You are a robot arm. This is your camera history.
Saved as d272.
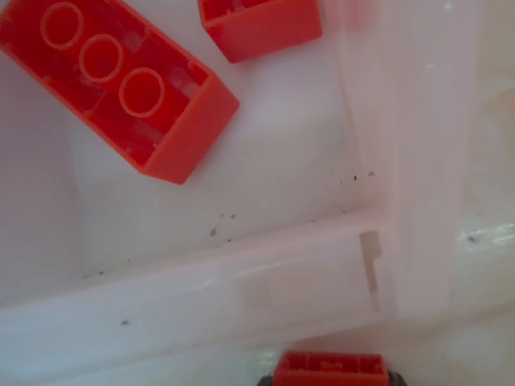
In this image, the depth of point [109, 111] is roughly 10.5 centimeters.
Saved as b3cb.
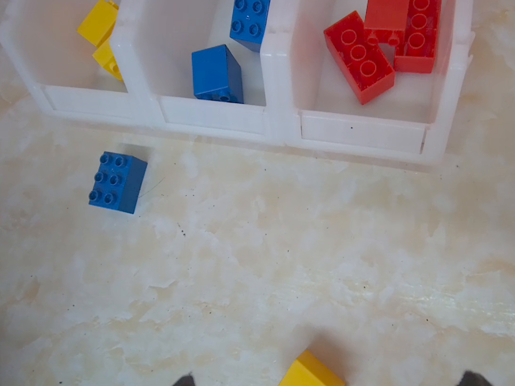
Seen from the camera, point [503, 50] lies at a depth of 23.1 centimeters.
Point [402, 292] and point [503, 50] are 20.5 centimeters apart.
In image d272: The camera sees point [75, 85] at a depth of 11.0 centimeters.
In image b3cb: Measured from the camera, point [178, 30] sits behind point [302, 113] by 6.8 centimeters.
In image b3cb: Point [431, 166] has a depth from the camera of 23.3 centimeters.
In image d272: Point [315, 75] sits 10.7 centimeters from the camera.
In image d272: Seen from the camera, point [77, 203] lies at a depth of 12.8 centimeters.
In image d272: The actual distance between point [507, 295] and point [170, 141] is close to 10.6 centimeters.
